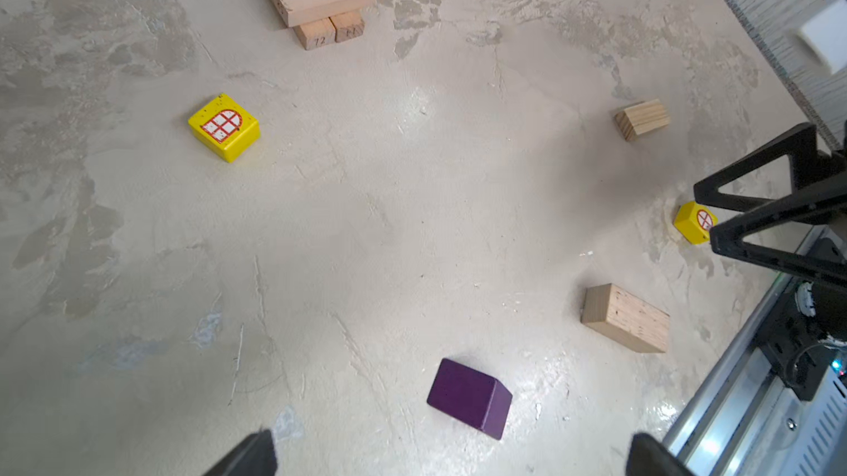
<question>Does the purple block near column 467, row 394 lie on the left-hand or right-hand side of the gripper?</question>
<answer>right</answer>
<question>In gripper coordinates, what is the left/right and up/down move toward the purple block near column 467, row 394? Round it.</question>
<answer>right by 1 cm, then down by 12 cm</answer>
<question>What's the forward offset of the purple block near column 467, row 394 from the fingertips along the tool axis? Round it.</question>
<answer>10 cm</answer>
